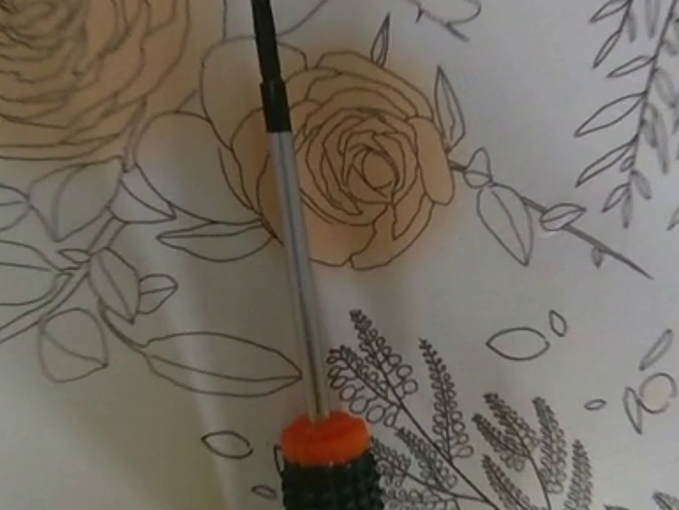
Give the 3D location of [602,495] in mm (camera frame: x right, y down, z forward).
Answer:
(39, 36, 99)

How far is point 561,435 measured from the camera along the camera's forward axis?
97mm

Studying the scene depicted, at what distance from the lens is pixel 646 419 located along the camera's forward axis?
99 millimetres

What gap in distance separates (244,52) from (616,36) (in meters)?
0.048

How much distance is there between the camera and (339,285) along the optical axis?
9.0 centimetres

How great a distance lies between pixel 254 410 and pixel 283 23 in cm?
4.9

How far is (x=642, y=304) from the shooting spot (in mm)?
97

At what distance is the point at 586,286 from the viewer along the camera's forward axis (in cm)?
9.5

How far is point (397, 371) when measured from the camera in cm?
9.3

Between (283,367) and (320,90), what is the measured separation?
0.117ft

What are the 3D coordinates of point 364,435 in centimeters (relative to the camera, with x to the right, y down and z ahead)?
(0.3, 2.3, 8.5)

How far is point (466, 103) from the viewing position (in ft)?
0.296

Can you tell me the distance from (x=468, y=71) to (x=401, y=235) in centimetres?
2.2

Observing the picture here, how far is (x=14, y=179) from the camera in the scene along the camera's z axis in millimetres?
83

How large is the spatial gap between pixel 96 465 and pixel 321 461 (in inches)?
1.20

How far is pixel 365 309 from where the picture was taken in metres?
0.091

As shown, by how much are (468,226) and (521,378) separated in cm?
2.3

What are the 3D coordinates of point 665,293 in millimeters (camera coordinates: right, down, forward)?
(47, 6, 97)
